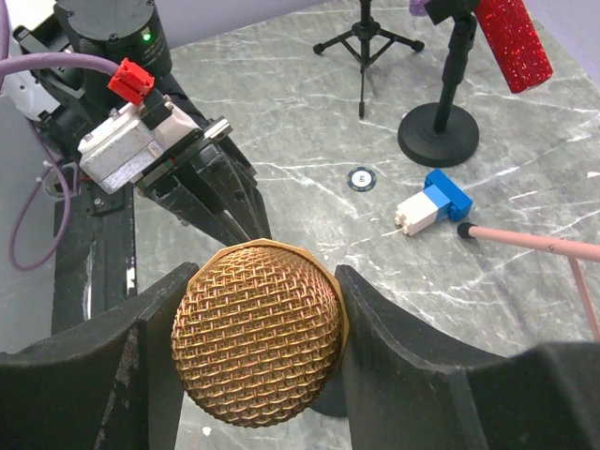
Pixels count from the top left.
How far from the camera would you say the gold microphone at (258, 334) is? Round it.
10 cm
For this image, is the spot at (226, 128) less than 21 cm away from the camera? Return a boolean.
false
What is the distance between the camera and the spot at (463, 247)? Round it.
51 cm
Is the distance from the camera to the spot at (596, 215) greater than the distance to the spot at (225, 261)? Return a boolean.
true
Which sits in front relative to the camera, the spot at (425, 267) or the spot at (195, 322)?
the spot at (195, 322)
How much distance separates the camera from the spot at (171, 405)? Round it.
11 cm
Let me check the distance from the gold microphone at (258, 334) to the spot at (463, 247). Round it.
46 cm
